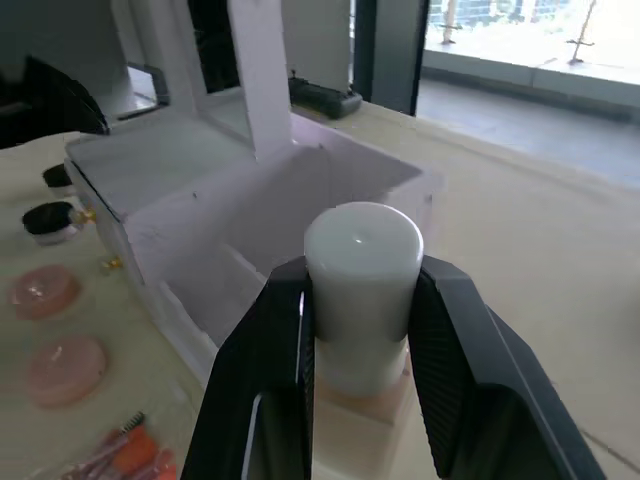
Checking: how far is the spot at pixel <308, 329> from my camera right now? [cm]
Answer:
approximately 7.0 centimeters
Checking: how far is the spot at pixel <605, 186> from my camera right now? [cm]
Answer:
approximately 52.3 centimeters
Checking: how far is the spot at pixel <512, 358> from my camera right now? [cm]
Answer:
approximately 6.1 centimeters
Checking: how far is the spot at pixel <186, 35> from my camera right now? [cm]
Answer:
approximately 36.1 centimeters
Checking: how far is the spot at pixel <21, 296> from my camera right now? [cm]
Answer:
approximately 34.7 centimeters
